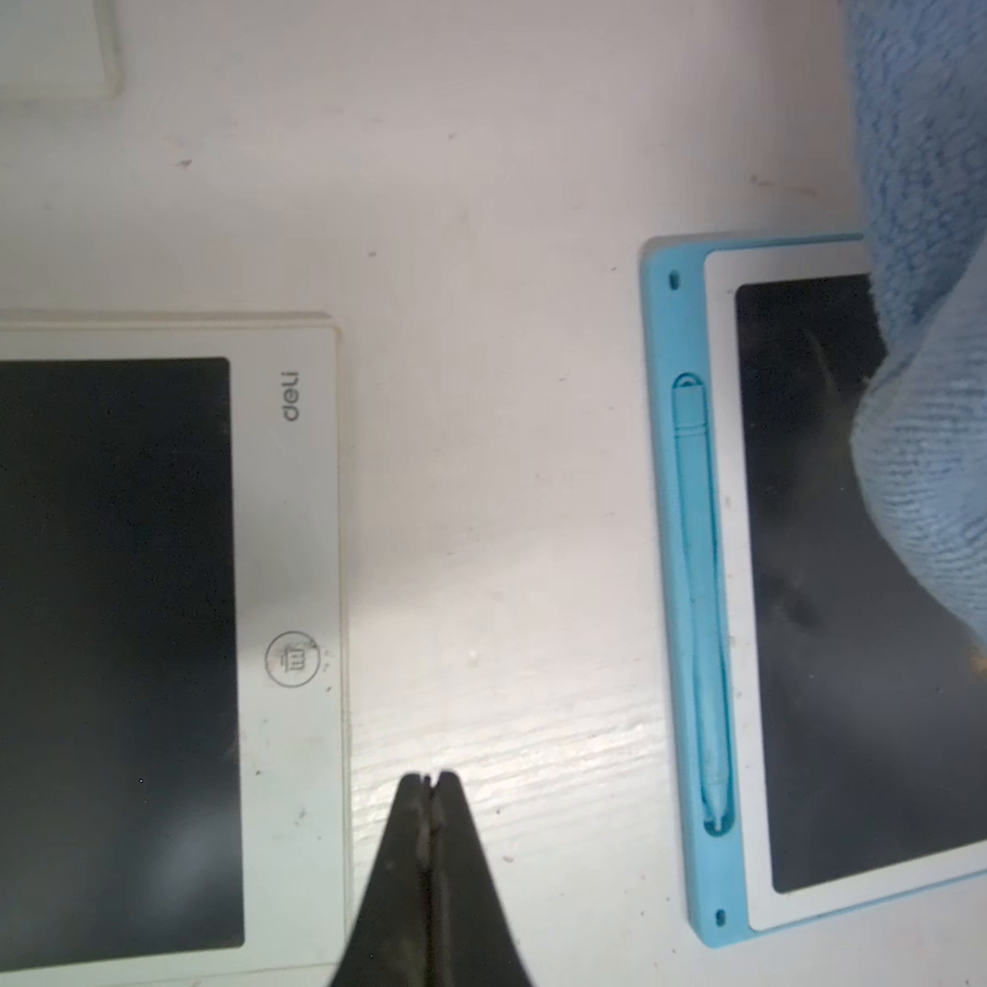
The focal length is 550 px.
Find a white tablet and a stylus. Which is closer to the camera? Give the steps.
White tablet: pixel (0, 758), depth ≈ 13.2 cm
Stylus: pixel (691, 426), depth ≈ 15.3 cm
Depths: 13.2 < 15.3
Answer: white tablet
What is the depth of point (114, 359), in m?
0.130
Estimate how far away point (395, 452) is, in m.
0.142
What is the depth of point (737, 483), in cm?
15.7
